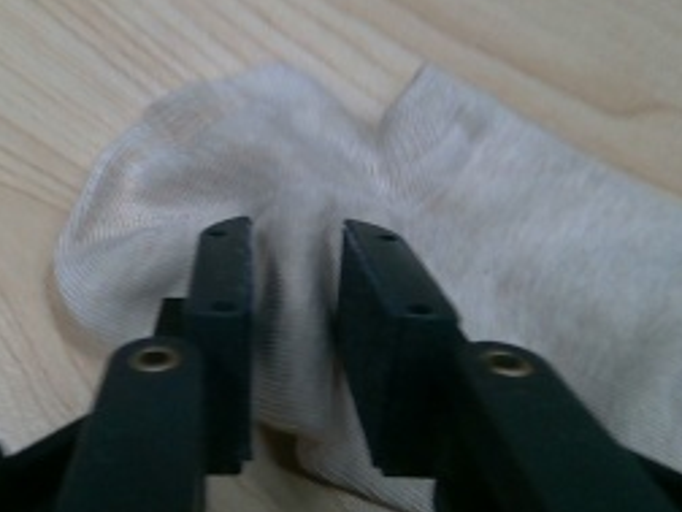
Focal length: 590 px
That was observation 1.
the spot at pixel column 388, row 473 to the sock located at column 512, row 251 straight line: 0.047 m.
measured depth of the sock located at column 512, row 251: 0.109 m.
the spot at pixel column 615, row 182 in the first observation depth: 0.128 m.
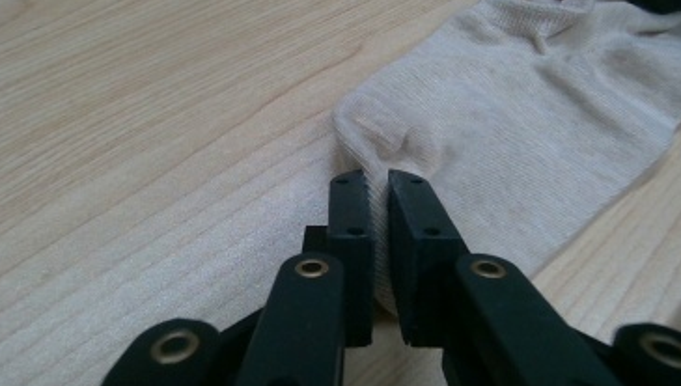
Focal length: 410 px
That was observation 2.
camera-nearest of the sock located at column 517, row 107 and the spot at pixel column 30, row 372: The spot at pixel column 30, row 372.
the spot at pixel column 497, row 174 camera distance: 0.106 m.
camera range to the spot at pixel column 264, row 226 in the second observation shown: 0.115 m.
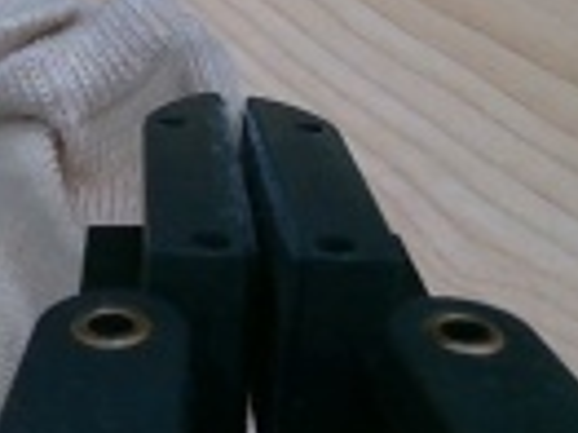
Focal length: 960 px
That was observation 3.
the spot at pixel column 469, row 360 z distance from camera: 0.069 m.
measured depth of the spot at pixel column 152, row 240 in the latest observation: 0.076 m.
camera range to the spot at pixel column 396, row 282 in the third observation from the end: 0.082 m.
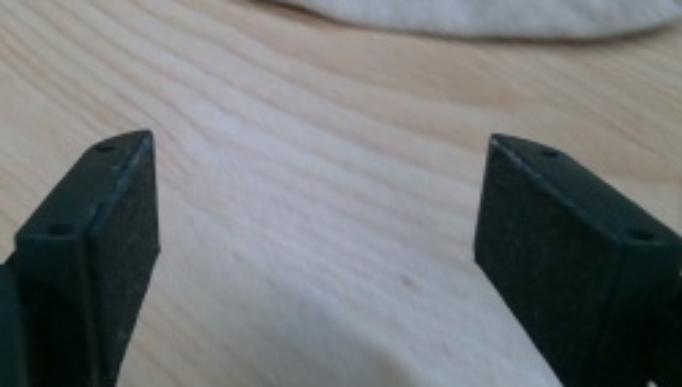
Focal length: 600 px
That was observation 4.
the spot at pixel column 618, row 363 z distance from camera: 0.078 m.
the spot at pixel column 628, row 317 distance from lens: 0.075 m.
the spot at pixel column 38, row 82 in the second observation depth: 0.136 m.
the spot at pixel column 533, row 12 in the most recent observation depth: 0.194 m.
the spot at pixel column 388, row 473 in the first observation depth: 0.080 m.
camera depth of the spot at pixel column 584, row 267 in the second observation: 0.113 m.
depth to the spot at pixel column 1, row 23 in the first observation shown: 0.137 m.
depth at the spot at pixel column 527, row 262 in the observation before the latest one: 0.193 m.
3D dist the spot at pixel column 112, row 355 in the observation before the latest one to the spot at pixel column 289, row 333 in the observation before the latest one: 0.016 m.
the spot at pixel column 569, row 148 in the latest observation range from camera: 0.170 m.
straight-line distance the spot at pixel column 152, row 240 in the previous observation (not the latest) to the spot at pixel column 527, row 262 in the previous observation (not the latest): 0.130 m.
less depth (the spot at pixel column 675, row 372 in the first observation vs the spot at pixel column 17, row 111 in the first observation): The spot at pixel column 675, row 372 in the first observation.
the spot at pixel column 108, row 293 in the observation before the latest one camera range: 0.072 m.
